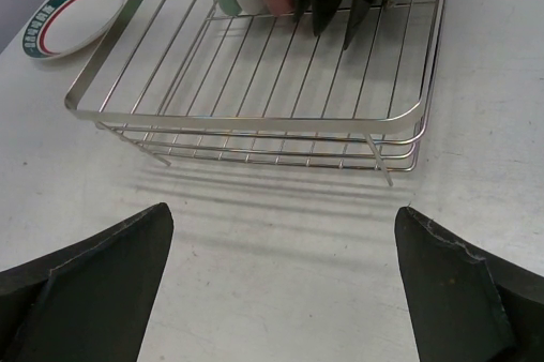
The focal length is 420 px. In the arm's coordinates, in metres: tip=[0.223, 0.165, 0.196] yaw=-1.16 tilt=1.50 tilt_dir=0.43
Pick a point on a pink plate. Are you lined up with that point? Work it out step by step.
Pink plate: pixel (276, 2)
Where the gripper would land, going straight down: (376, 335)
Gap right in the picture ≈ -0.057 m
Gap up in the picture ≈ 0.308 m
Picture right, in the arm's axes = (cos(yaw), sin(yaw)) = (cos(-1.16), sin(-1.16)) = (0.399, -0.917)
Picture up, in the arm's axes = (-sin(yaw), cos(yaw)) = (0.917, 0.399)
Move = gap right × picture right + gap up × picture up = -0.057 × (0.399, -0.917) + 0.308 × (0.917, 0.399) = (0.260, 0.175) m
Goal = tip + move = (0.223, 0.165) + (0.260, 0.175) = (0.483, 0.340) m
Distance to move = √(0.260² + 0.175²) = 0.313 m
Lined up (within 0.02 m)? 0.313 ≥ 0.02, so no
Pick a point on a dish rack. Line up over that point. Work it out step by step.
Dish rack: pixel (210, 86)
Where the gripper would land, going straight down: (376, 335)
Gap right in the picture ≈ -0.162 m
Gap up in the picture ≈ 0.284 m
Picture right, in the arm's axes = (cos(yaw), sin(yaw)) = (cos(-1.16), sin(-1.16)) = (0.399, -0.917)
Picture up, in the arm's axes = (-sin(yaw), cos(yaw)) = (0.917, 0.399)
Move = gap right × picture right + gap up × picture up = -0.162 × (0.399, -0.917) + 0.284 × (0.917, 0.399) = (0.196, 0.262) m
Goal = tip + move = (0.223, 0.165) + (0.196, 0.262) = (0.419, 0.427) m
Distance to move = √(0.196² + 0.262²) = 0.327 m
Already lined up (within 0.02 m)? 0.327 ≥ 0.02, so no
